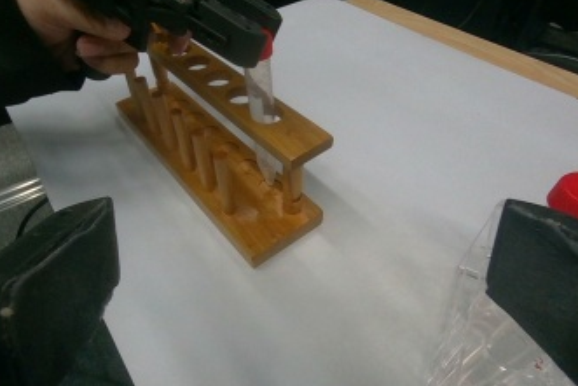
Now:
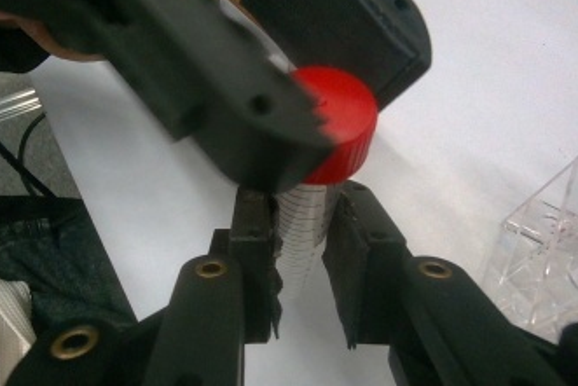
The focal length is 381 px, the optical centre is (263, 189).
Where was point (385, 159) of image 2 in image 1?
[348, 221]
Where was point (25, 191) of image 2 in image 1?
hidden
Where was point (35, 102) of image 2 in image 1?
[35, 191]
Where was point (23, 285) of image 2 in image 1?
hidden
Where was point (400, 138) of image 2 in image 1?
[362, 202]
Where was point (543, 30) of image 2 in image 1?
[477, 103]
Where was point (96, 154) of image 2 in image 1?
hidden
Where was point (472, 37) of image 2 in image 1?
[417, 112]
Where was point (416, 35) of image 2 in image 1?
moved
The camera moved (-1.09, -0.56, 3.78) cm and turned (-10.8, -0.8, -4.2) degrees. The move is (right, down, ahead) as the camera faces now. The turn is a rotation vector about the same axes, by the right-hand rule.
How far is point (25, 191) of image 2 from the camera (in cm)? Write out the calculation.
Match in image 1: hidden, so can't triangulate
Depth by eye ≈ 99.5 cm
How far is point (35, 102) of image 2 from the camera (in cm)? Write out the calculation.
Match in image 1: (35, 191)
Lens distortion: small
Corrected for the turn = (35, 191) rotated by (10.8, 0.8, 4.2) degrees = (41, 102)
Parallax in x = 41 - 35 = 6 px, too small to triangulate
Depth by eye ≈ 115.6 cm
